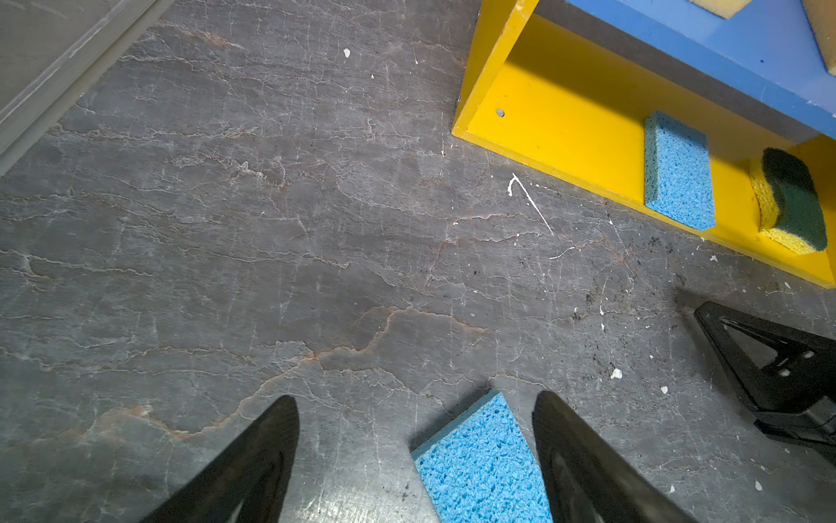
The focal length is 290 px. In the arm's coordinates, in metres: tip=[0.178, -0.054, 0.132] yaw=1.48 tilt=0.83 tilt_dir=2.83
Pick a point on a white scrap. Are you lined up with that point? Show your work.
White scrap: at (515, 178)
Going straight down, the gripper lands at: (373, 386)
Offset right in the image ≈ 0.135 m
Offset up in the image ≈ 0.176 m
Image right, in the arm's axes = (cos(yaw), sin(yaw)) = (cos(1.48), sin(1.48)) = (0.091, 0.996)
Image up, in the arm's axes = (-sin(yaw), cos(yaw)) = (-0.996, 0.091)
Move = offset right × image right + offset up × image up = 0.135 × (0.091, 0.996) + 0.176 × (-0.996, 0.091) = (-0.163, 0.150) m
New position = tip + move = (0.178, -0.054) + (-0.163, 0.150) = (0.015, 0.096) m
Distance to move = √((-0.163)² + 0.150²) = 0.222 m
Lined up (within 0.02 m)? 0.222 ≥ 0.02, so no
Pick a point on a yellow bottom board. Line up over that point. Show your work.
Yellow bottom board: at (576, 99)
Going straight down, the gripper lands at: (373, 386)
Offset right in the image ≈ 0.215 m
Offset up in the image ≈ 0.274 m
Image right, in the arm's axes = (cos(yaw), sin(yaw)) = (cos(1.48), sin(1.48)) = (0.091, 0.996)
Image up, in the arm's axes = (-sin(yaw), cos(yaw)) = (-0.996, 0.091)
Move = offset right × image right + offset up × image up = 0.215 × (0.091, 0.996) + 0.274 × (-0.996, 0.091) = (-0.253, 0.239) m
New position = tip + move = (0.178, -0.054) + (-0.253, 0.239) = (-0.075, 0.185) m
Distance to move = √((-0.253)² + 0.239²) = 0.348 m
Already lined up (within 0.02 m)? 0.348 ≥ 0.02, so no
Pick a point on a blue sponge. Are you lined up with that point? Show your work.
Blue sponge: at (677, 168)
Going straight down, the gripper lands at: (373, 386)
Offset right in the image ≈ 0.320 m
Offset up in the image ≈ 0.199 m
Image right, in the arm's axes = (cos(yaw), sin(yaw)) = (cos(1.48), sin(1.48)) = (0.091, 0.996)
Image up, in the arm's axes = (-sin(yaw), cos(yaw)) = (-0.996, 0.091)
Move = offset right × image right + offset up × image up = 0.320 × (0.091, 0.996) + 0.199 × (-0.996, 0.091) = (-0.169, 0.337) m
New position = tip + move = (0.178, -0.054) + (-0.169, 0.337) = (0.009, 0.283) m
Distance to move = √((-0.169)² + 0.337²) = 0.377 m
Lined up (within 0.02 m)? 0.377 ≥ 0.02, so no
